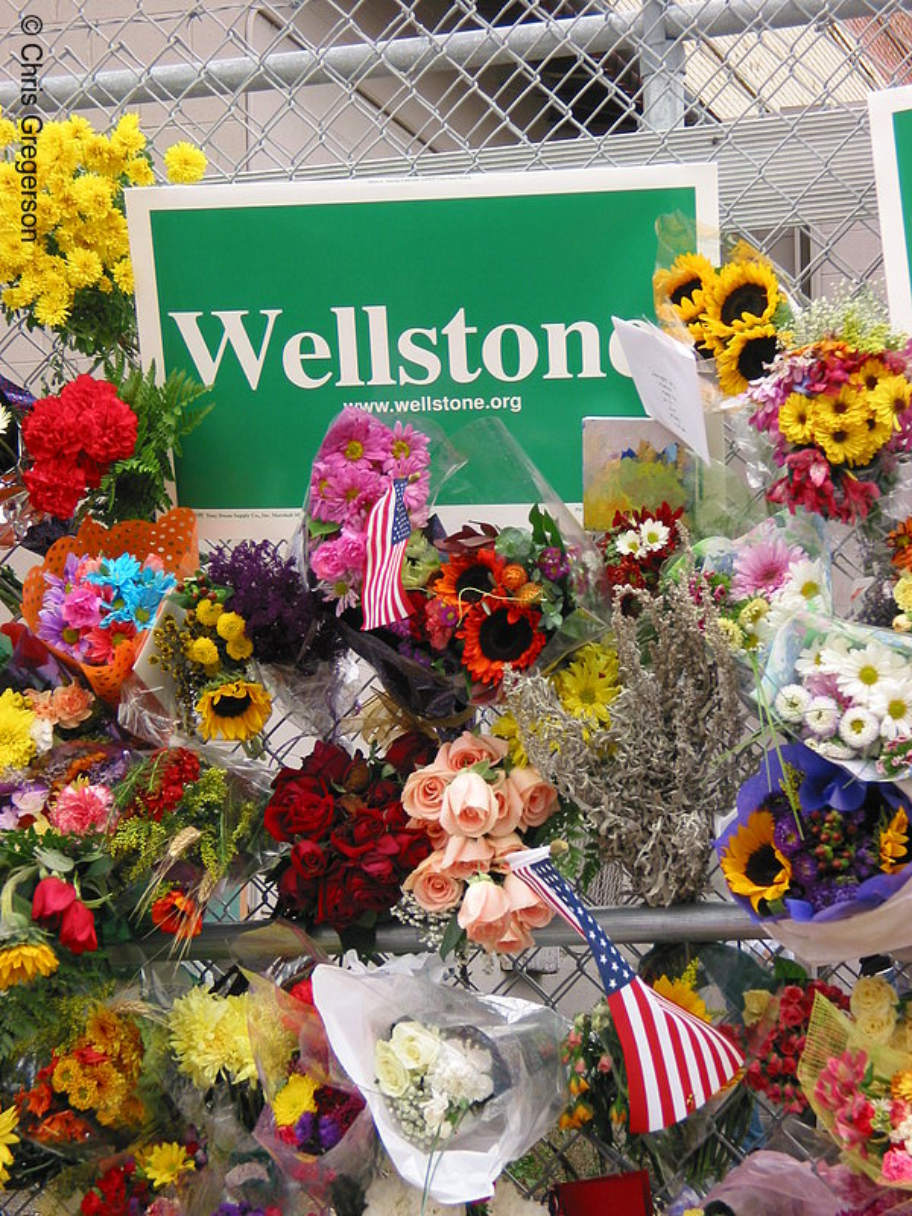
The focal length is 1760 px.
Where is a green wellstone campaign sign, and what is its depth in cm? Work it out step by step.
Pixel: (397, 312)
Endpoints: (142, 348), (712, 253)
Span in the image = sqrt((712 - 142)^2 + (348 - 253)^2) = 578 px
Real span: about 66.6 cm
Depth = focal length * real span / span in the image = 1760 * 66.6 / 578 = 202.8 cm
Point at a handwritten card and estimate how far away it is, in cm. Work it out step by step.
Pixel: (666, 380)
Endpoints: (617, 316), (709, 462)
Span in the image = sqrt((709 - 617)^2 + (462 - 316)^2) = 173 px
Real span: about 18.3 cm
Depth = focal length * real span / span in the image = 1760 * 18.3 / 173 = 186.2 cm
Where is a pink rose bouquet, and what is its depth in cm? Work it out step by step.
Pixel: (476, 842)
Endpoints: (475, 734), (479, 944)
Span in the image = sqrt((479 - 475)^2 + (944 - 734)^2) = 210 px
Real span: about 21.2 cm
Depth = focal length * real span / span in the image = 1760 * 21.2 / 210 = 177.7 cm
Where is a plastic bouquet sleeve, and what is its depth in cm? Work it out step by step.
Pixel: (450, 1014)
Endpoints: (323, 965), (529, 1145)
Span in the image = sqrt((529 - 323)^2 + (1145 - 965)^2) = 274 px
Real span: about 27.2 cm
Depth = focal length * real span / span in the image = 1760 * 27.2 / 274 = 174.7 cm
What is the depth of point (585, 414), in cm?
201.9
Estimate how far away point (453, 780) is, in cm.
179.5
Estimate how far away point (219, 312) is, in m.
2.06
